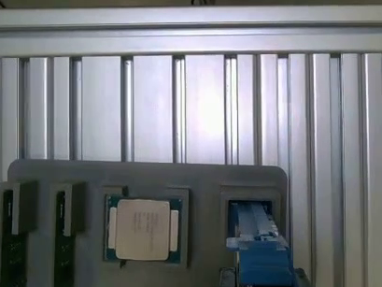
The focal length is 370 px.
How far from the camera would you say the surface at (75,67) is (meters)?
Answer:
0.295
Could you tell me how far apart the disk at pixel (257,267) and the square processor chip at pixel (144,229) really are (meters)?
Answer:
0.163
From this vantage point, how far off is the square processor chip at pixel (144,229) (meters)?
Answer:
0.262
